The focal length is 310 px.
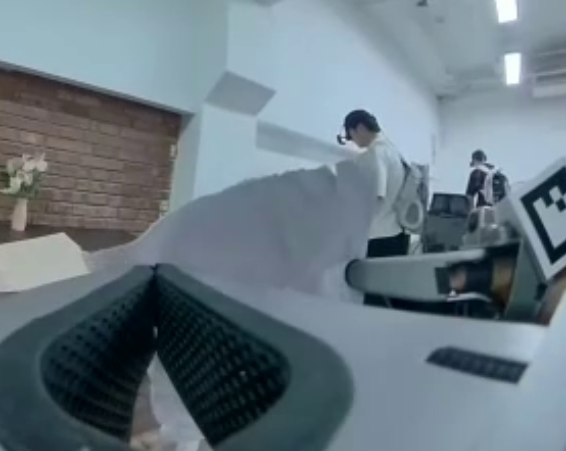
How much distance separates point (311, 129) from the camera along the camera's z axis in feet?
8.002

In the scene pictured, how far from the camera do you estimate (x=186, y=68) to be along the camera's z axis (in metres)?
1.405

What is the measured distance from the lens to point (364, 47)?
3.219 metres

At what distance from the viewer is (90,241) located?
1099 mm

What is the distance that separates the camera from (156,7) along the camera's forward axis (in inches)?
46.44

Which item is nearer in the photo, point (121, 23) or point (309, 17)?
point (121, 23)

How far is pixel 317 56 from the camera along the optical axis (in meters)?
2.455

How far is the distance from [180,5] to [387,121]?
120.39 inches

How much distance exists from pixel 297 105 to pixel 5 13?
78.66 inches

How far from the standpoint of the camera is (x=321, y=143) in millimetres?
2631

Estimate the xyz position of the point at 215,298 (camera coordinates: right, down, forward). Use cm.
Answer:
(-1.9, 2.2, 9.3)

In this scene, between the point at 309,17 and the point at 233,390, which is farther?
the point at 309,17

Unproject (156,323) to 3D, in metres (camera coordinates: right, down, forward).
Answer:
(-0.042, 0.037, 0.108)

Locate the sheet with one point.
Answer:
(291, 221)

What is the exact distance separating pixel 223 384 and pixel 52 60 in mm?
1335

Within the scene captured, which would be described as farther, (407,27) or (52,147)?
(407,27)

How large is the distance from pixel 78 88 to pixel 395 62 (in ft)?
13.769

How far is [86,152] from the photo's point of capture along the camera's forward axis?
118.9 cm
